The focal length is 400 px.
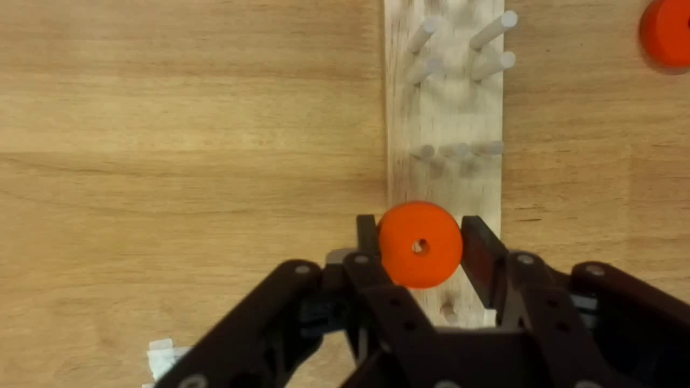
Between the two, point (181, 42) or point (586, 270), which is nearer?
point (586, 270)

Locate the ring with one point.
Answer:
[420,264]

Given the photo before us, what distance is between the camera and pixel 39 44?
190 millimetres

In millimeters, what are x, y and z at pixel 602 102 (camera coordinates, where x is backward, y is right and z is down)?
(-195, 126, -46)

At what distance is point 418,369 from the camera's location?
73 millimetres

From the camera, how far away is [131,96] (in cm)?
19.4

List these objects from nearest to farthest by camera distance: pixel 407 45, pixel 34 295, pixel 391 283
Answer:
pixel 391 283 → pixel 407 45 → pixel 34 295

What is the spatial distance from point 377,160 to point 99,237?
0.485 ft

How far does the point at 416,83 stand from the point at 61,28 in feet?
0.56

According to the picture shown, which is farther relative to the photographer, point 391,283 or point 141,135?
point 141,135

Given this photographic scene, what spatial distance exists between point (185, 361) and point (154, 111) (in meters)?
0.15

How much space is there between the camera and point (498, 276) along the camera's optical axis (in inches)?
5.15

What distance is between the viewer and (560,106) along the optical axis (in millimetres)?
195

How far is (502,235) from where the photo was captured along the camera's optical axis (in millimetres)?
204

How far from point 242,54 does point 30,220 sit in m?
0.14

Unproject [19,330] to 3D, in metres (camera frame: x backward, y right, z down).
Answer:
(-0.211, -0.175, 0.072)

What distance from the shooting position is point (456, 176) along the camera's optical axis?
7.60 inches

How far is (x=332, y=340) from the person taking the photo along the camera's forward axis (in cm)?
21.3
